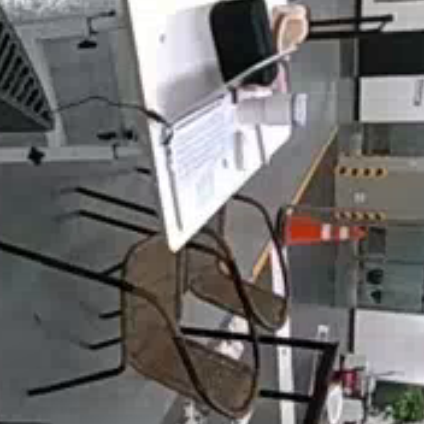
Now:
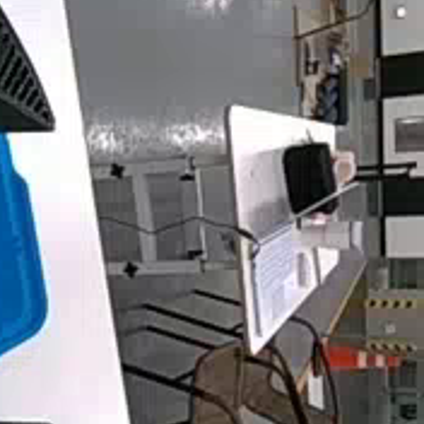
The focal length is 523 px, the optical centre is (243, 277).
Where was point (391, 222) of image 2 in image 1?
[366, 83]
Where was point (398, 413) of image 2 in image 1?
[365, 278]
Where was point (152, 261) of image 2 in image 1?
[60, 145]
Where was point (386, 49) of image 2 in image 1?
out of view
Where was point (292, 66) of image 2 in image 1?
out of view
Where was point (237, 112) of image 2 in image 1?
out of view
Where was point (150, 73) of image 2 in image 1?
out of view
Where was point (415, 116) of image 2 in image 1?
out of view
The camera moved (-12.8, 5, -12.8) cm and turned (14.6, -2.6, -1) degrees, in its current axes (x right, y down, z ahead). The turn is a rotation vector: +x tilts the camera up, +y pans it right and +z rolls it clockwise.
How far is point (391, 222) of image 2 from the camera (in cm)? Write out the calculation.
Same point in image 1: (366, 83)
Lens distortion: small
Without the rotation = (366, 83) rotated by (-14.6, 2.6, 1) degrees = (386, 225)
Disparity in x = 386 - 391 = -5 px, too small to triangulate
Depth by eye ~ 978.3 cm
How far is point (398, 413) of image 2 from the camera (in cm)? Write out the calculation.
Same point in image 1: (365, 278)
Lens distortion: small
Without the rotation = (365, 278) rotated by (-14.6, 2.6, 1) degrees = (394, 418)
Disparity in y = 418 - 413 = 5 px, too small to triangulate
Depth by eye ~ 992.9 cm
